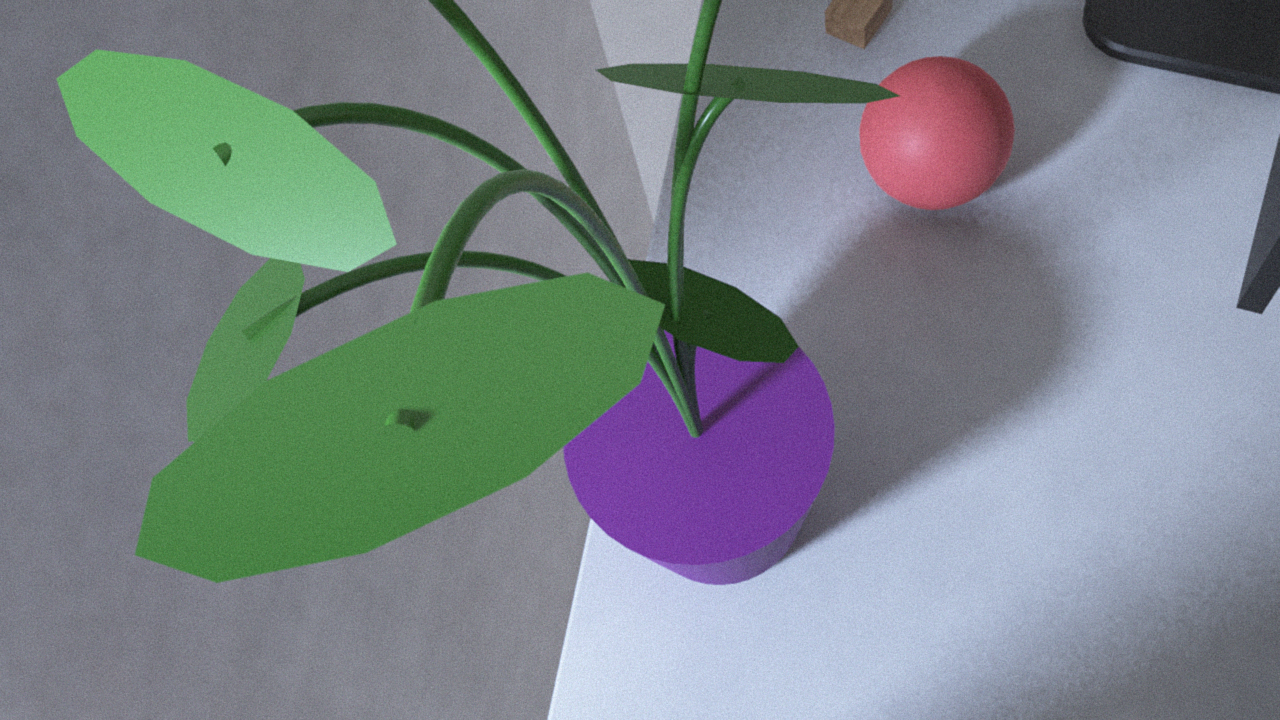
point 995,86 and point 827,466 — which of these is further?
point 995,86

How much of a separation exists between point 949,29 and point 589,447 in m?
0.30

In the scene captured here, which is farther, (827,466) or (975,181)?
(975,181)

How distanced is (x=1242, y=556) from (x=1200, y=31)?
0.809 feet

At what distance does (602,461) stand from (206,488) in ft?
1.02

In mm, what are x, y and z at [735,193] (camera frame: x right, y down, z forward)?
(45, -79, 614)

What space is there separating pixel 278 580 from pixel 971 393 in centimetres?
39.0

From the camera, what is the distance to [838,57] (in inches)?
25.04

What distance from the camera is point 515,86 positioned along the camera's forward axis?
283 mm

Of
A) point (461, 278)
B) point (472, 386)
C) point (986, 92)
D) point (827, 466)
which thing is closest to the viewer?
point (472, 386)

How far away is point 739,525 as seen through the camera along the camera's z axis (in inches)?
17.94

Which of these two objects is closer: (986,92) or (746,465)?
(746,465)

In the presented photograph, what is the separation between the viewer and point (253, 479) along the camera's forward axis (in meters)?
0.17

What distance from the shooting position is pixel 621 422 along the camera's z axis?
0.48 meters

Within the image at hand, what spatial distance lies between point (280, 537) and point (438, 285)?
4.0 cm

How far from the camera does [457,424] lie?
16.9 centimetres

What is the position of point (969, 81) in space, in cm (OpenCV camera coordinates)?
(13.9, -11.7, 54.4)

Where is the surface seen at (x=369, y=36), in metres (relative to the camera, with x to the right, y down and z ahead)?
(-0.155, -0.186, 0.743)

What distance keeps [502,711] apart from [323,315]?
55.1 centimetres

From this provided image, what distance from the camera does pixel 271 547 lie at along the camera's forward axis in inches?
6.71

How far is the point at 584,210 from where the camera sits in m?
0.27

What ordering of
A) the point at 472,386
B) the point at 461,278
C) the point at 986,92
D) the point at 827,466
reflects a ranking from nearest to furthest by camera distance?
the point at 472,386 < the point at 827,466 < the point at 986,92 < the point at 461,278

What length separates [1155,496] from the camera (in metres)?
0.53
